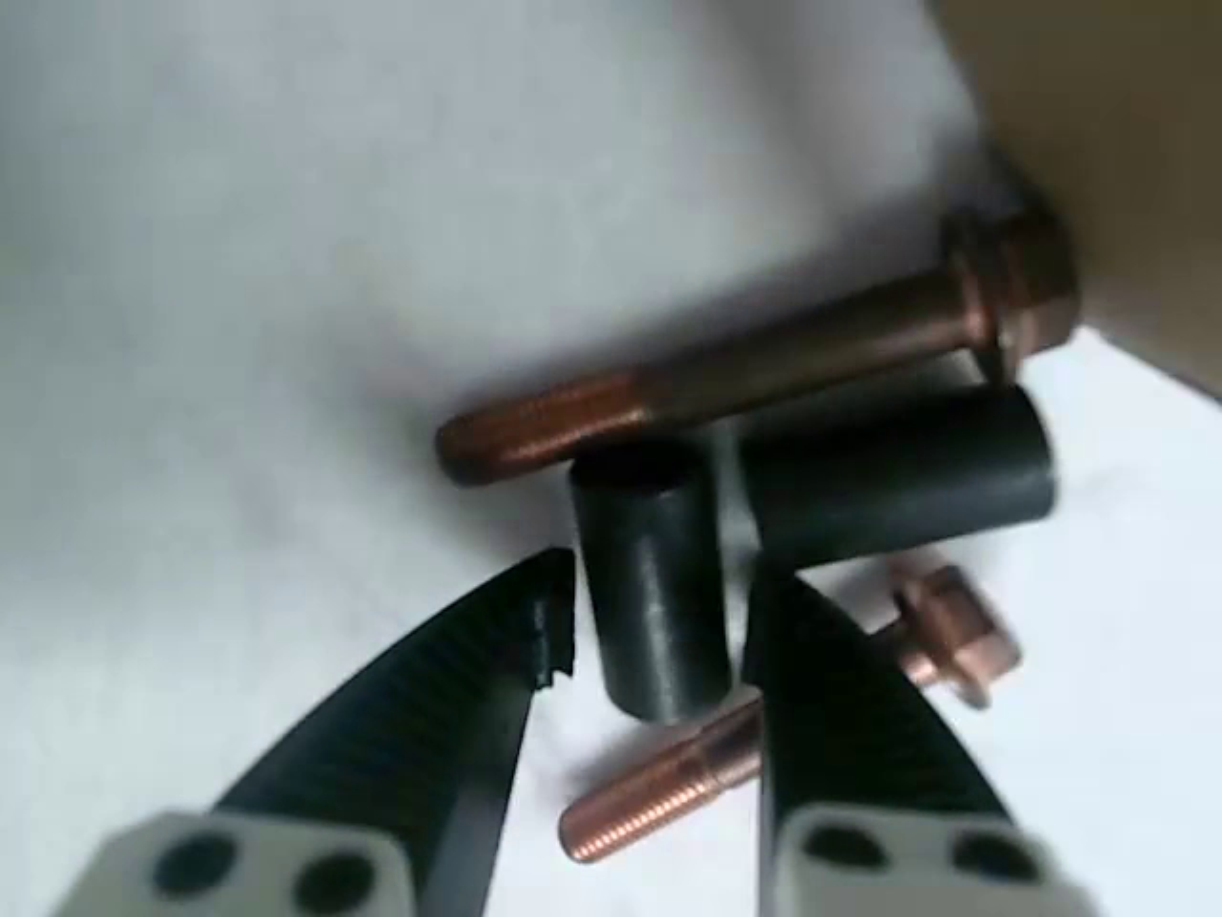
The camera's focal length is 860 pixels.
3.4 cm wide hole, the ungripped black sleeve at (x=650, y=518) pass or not Yes.
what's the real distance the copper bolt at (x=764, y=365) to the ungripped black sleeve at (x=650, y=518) ~2.3 cm.
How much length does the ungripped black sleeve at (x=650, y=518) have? ~3.8 cm.
